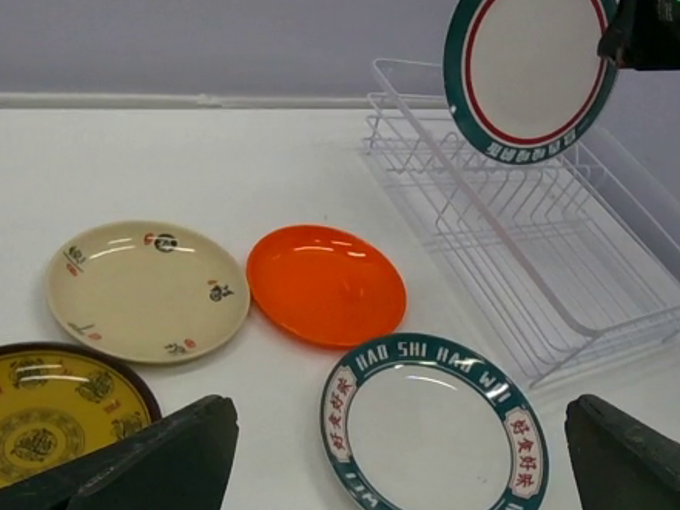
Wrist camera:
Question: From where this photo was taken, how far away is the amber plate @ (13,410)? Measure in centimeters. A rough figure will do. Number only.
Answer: 39

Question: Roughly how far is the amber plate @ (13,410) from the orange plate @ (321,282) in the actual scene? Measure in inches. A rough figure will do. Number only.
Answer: 11

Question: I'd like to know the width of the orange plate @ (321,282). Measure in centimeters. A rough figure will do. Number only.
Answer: 15

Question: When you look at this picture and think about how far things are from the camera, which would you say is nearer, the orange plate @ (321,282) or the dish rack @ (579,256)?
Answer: orange plate

